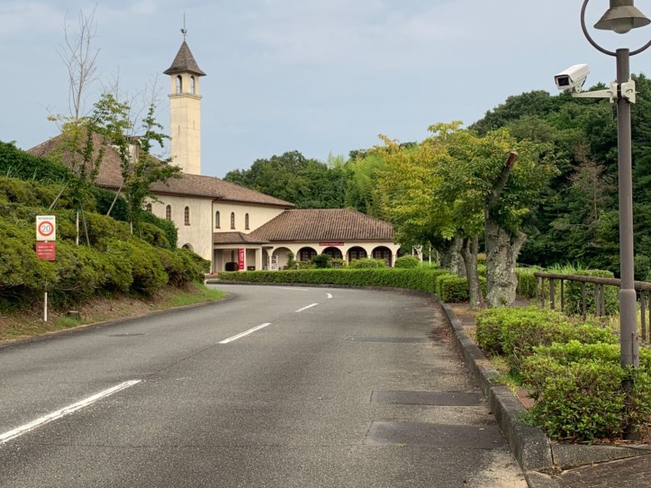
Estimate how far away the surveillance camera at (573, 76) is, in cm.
685.5
